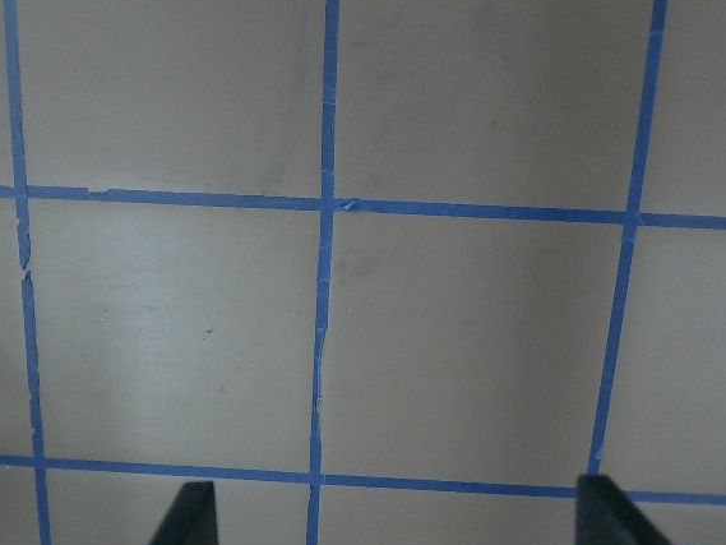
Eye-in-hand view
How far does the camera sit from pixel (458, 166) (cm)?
46.0 cm

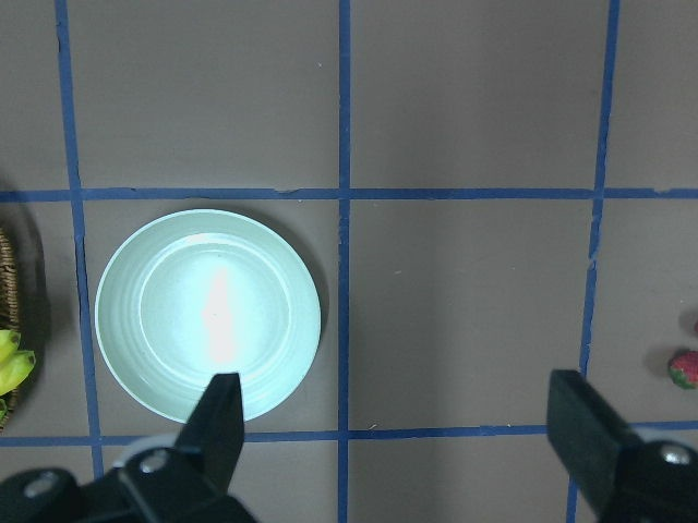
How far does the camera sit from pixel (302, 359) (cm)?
47.1 cm

